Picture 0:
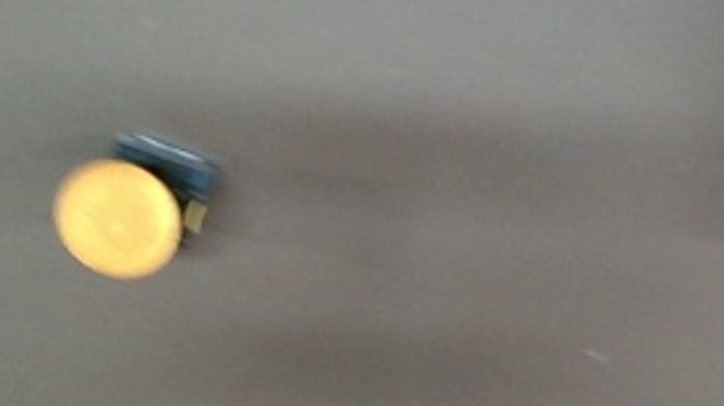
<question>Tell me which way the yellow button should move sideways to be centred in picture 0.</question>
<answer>Right.</answer>
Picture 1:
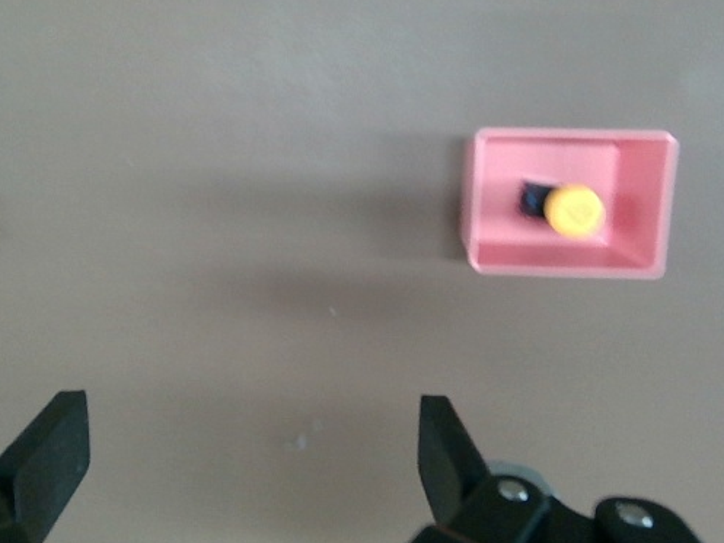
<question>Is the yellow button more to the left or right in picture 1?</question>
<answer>Right.</answer>
